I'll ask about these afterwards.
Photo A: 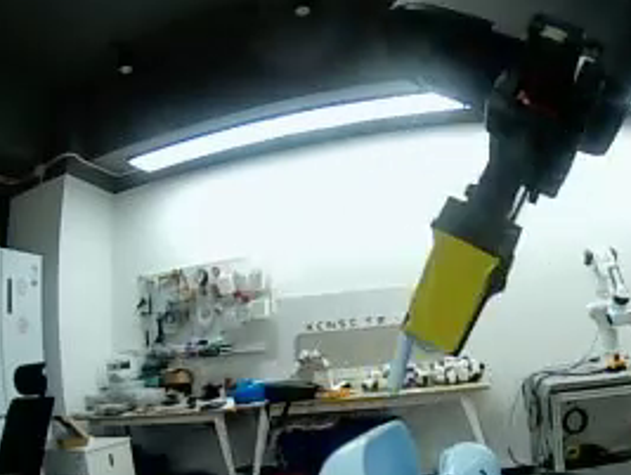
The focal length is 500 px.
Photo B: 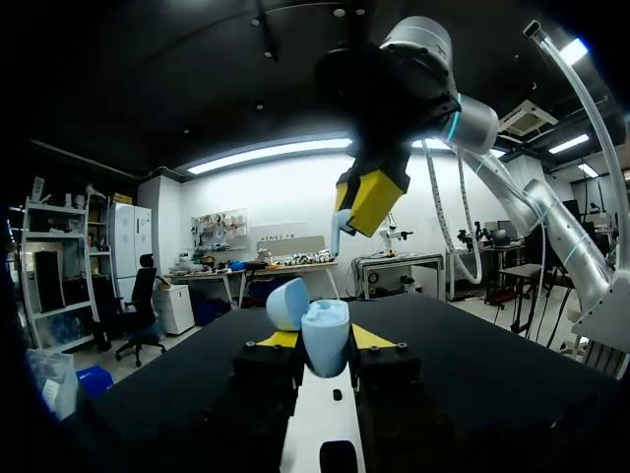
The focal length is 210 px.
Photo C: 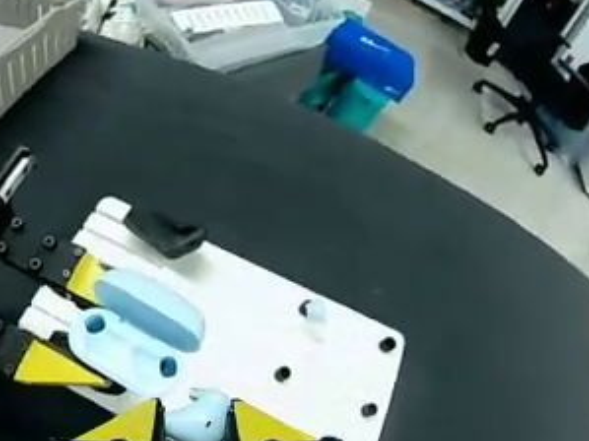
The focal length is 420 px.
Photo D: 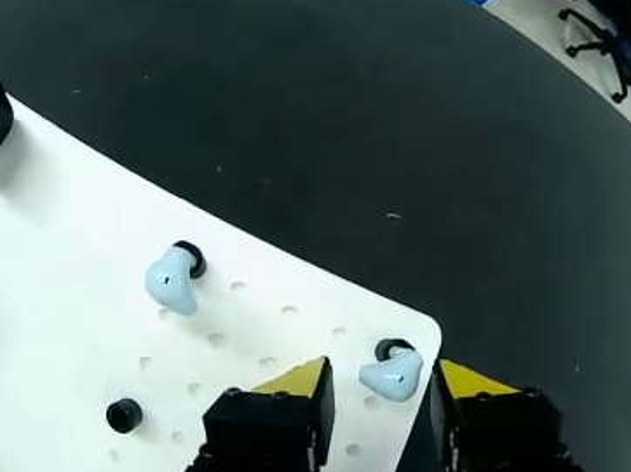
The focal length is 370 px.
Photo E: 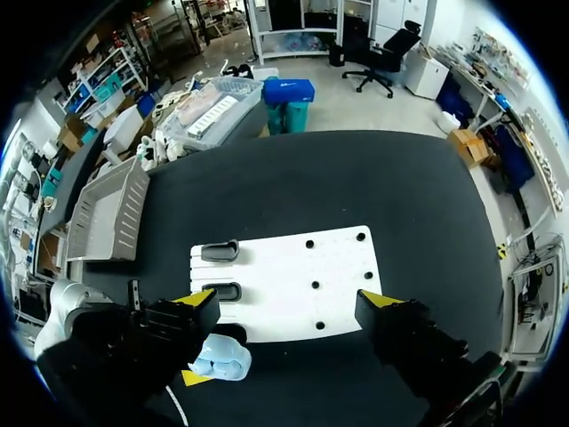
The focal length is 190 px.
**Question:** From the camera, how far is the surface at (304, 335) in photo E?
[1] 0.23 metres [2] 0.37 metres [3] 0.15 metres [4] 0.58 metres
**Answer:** [1] 0.23 metres

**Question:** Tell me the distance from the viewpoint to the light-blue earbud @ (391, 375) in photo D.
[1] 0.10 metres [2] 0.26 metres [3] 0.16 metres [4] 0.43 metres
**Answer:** [1] 0.10 metres

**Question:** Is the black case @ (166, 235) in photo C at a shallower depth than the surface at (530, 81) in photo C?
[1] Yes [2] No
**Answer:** [1] Yes

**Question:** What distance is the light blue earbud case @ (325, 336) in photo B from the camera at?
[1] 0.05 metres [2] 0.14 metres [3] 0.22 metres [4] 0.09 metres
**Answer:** [4] 0.09 metres

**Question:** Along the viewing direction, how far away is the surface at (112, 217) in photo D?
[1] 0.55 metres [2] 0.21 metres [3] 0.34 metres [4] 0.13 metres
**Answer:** [4] 0.13 metres

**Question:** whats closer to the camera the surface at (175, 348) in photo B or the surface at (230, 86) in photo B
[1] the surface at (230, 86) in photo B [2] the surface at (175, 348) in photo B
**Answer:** [2] the surface at (175, 348) in photo B

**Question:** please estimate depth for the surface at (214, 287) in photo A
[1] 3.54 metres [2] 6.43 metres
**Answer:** [1] 3.54 metres

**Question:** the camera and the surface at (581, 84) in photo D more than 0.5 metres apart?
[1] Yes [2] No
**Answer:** [2] No

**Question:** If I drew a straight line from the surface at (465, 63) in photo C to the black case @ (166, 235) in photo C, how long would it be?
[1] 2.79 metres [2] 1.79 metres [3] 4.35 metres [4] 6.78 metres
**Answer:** [1] 2.79 metres

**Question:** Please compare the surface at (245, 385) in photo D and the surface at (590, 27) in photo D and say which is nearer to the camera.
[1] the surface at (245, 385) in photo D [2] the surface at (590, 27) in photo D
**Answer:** [1] the surface at (245, 385) in photo D

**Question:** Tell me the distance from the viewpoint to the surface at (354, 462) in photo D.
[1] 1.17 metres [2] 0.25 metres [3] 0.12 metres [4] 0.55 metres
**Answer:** [3] 0.12 metres

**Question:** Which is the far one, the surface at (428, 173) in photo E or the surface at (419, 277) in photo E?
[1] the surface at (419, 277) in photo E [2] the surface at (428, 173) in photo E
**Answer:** [2] the surface at (428, 173) in photo E

